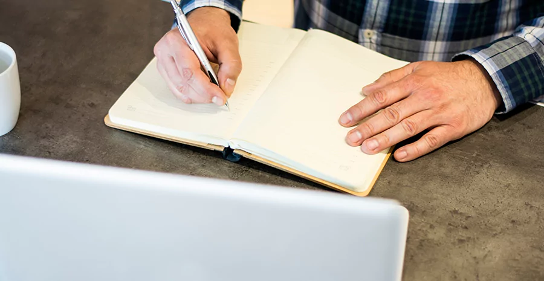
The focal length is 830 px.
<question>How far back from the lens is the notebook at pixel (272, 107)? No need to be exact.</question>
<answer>94 centimeters</answer>
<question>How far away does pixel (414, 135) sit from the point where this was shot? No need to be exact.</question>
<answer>94 centimeters</answer>
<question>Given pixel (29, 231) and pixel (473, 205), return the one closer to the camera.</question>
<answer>Pixel (29, 231)</answer>
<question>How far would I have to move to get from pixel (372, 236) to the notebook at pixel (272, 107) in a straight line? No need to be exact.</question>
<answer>35 centimeters</answer>
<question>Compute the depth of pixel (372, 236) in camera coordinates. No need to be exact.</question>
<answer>61 centimeters</answer>
